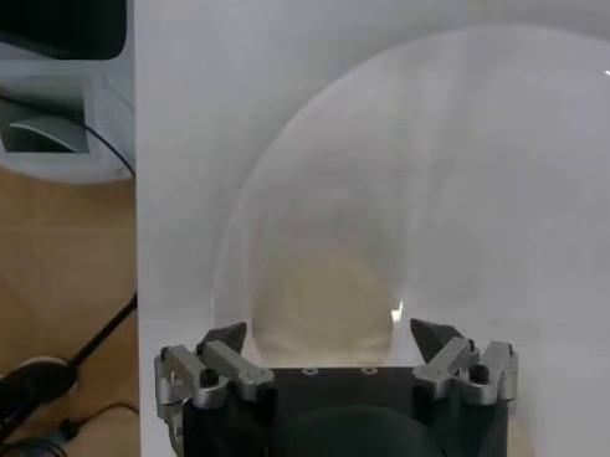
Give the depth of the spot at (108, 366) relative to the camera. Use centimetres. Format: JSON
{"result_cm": 101.9}
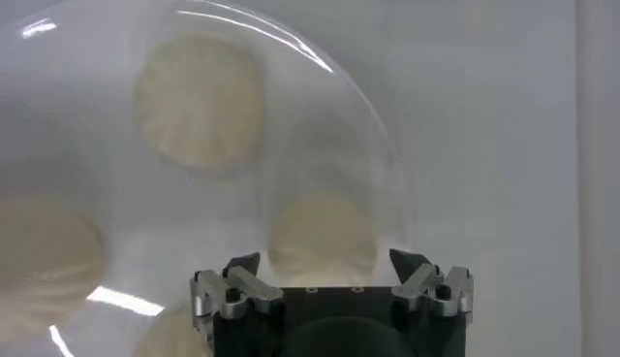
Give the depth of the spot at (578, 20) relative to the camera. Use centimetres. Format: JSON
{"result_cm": 32.4}
